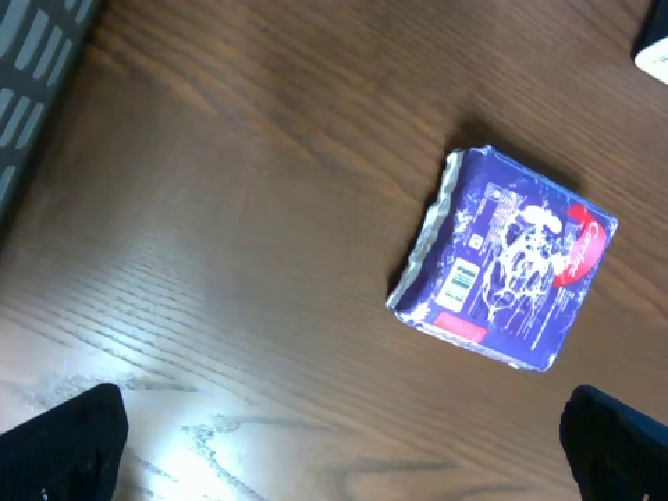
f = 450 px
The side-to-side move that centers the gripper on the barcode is 7.6 centimeters to the right.
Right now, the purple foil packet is 23.8 centimeters from the gripper tips.
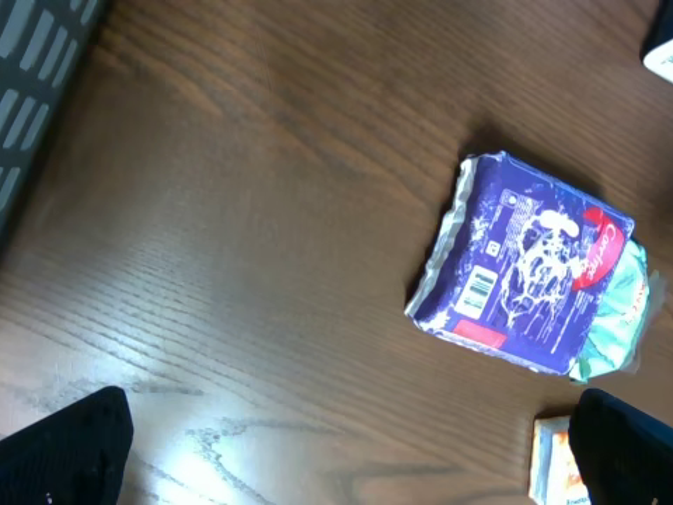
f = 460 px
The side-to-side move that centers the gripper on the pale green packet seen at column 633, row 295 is 22.2 centimeters to the right.
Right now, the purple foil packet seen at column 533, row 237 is 24.3 centimeters from the gripper tips.
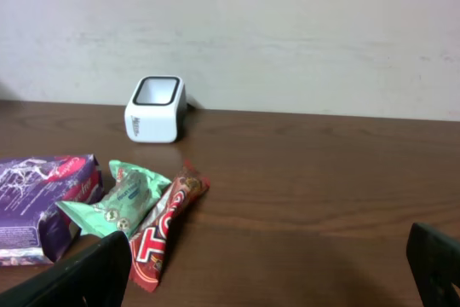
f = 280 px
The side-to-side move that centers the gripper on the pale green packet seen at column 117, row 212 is 15.0 centimeters to the left.
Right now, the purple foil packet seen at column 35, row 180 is 31.6 centimeters from the gripper tips.
